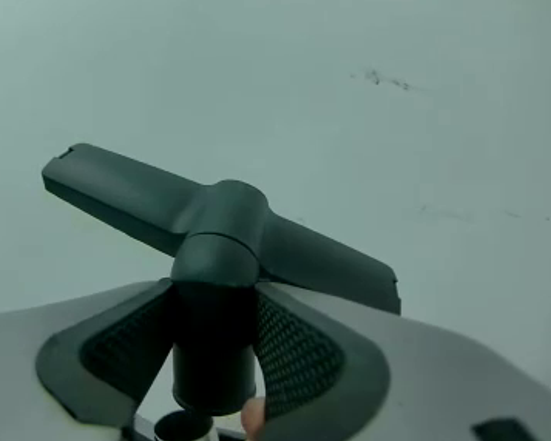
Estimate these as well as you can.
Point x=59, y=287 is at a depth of 32.7 cm.
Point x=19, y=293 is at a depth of 34.8 cm.
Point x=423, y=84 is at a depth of 24.2 cm.
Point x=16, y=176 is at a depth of 27.4 cm.
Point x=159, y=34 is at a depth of 21.6 cm.
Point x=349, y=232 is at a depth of 30.0 cm.
